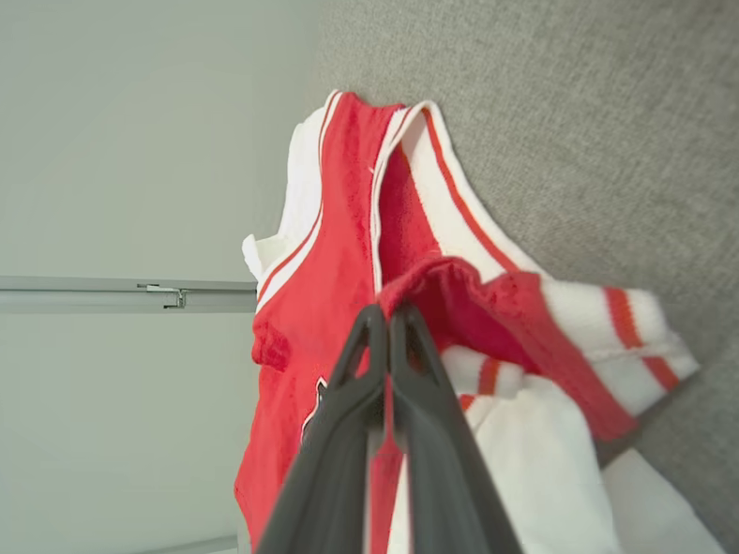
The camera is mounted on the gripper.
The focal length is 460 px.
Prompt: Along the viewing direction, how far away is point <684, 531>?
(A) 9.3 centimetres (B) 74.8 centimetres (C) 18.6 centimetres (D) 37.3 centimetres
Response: A

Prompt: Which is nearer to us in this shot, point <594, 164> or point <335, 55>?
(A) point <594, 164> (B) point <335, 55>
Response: A

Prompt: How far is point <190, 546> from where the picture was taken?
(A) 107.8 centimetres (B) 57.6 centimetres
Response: A

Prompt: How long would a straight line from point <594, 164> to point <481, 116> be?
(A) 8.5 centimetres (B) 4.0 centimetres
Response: B

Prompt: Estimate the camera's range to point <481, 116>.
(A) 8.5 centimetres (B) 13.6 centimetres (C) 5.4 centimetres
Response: B

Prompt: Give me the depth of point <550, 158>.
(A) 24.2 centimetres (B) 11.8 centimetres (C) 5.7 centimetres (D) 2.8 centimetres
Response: B

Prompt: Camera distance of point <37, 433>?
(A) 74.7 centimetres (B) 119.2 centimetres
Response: A

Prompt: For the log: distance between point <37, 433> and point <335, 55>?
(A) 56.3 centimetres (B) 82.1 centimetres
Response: B

